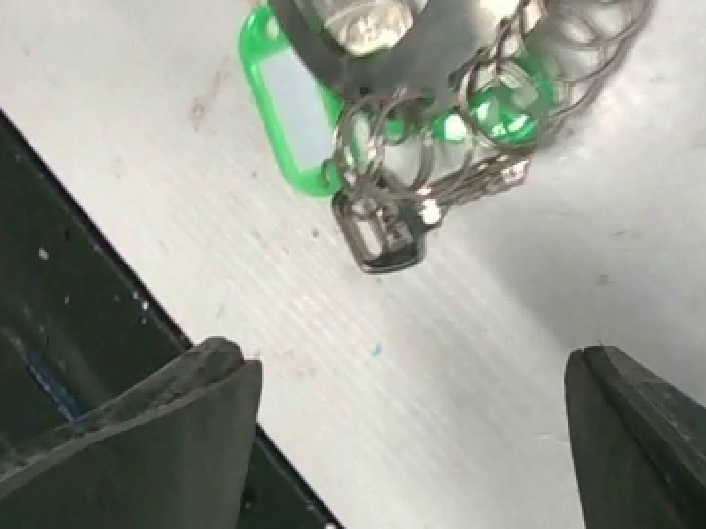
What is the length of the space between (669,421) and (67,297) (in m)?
0.23

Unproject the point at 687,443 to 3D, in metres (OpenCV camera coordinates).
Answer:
(0.037, 0.020, 0.091)

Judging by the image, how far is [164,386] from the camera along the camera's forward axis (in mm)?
117

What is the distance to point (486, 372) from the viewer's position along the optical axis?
20.6cm

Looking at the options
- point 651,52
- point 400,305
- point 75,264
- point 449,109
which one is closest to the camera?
point 651,52

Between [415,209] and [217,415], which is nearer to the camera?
[217,415]

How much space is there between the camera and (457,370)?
0.21 meters

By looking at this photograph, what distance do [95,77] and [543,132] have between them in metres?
0.14

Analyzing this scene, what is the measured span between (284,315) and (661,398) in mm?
144

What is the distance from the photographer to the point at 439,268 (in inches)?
8.09

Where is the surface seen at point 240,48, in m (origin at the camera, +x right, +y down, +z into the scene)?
(-0.028, -0.055, 0.219)

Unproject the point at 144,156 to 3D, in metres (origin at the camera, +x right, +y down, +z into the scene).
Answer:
(-0.059, -0.031, 0.251)

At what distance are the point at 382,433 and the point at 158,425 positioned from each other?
0.442ft

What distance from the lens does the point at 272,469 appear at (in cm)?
25.9

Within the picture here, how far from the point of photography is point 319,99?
0.690 feet

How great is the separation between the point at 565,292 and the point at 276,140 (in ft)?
0.27

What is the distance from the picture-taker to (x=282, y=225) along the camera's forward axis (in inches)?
9.01

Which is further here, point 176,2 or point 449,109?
point 176,2

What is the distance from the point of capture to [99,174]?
0.26 m

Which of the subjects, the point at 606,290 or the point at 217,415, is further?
the point at 606,290

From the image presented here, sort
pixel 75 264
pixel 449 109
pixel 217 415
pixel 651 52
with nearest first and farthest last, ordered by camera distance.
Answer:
pixel 217 415, pixel 651 52, pixel 449 109, pixel 75 264

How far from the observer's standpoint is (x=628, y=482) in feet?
0.34

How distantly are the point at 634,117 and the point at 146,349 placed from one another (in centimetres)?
17.0
